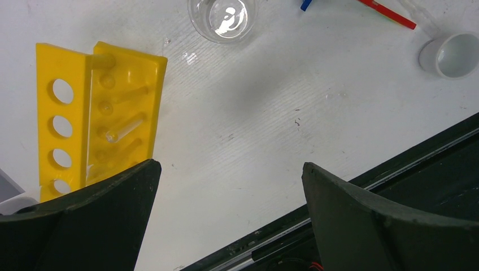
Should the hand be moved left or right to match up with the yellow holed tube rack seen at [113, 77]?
Left, as far as I can tell.
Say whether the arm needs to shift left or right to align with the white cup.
Right, judging by the image.
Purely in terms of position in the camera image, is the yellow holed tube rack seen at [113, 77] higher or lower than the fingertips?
The yellow holed tube rack seen at [113, 77] is higher in the camera image.
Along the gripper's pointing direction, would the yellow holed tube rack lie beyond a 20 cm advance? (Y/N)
N
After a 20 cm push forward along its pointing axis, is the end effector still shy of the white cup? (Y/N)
N
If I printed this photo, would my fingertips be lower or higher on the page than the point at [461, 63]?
In the photo, the fingertips appear lower than the point at [461, 63].
